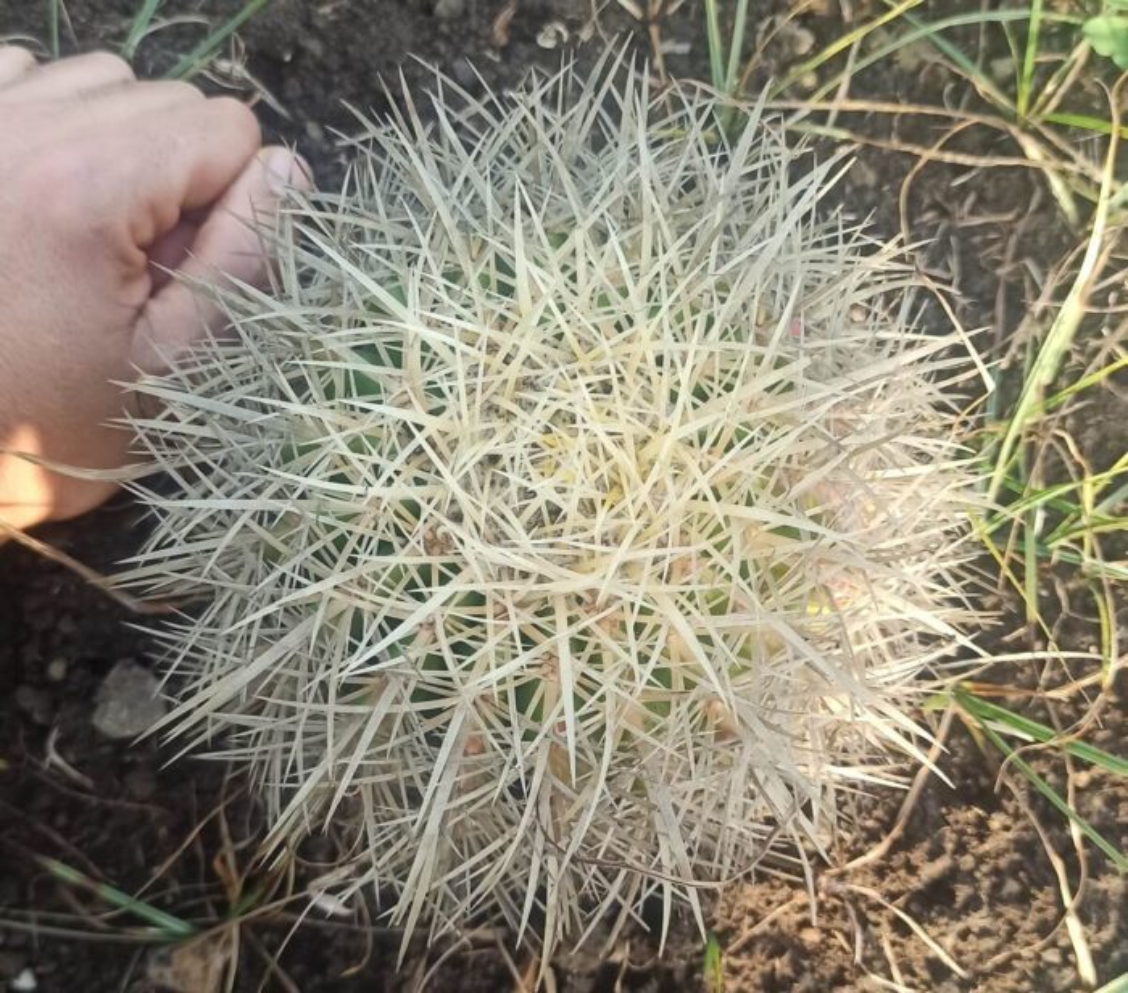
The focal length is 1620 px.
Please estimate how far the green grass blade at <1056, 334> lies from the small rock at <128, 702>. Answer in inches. Approx. 10.3 inches.
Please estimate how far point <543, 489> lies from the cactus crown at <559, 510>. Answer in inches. Approx. 0.4 inches.
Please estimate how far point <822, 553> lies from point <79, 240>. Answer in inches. Approx. 6.9 inches.
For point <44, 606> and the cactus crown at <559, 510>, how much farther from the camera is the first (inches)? Approx. 5.0 inches.
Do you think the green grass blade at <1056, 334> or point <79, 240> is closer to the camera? Point <79, 240>.
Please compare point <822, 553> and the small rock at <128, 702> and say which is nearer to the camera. Point <822, 553>.
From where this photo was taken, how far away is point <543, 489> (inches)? Approx. 10.9 inches.
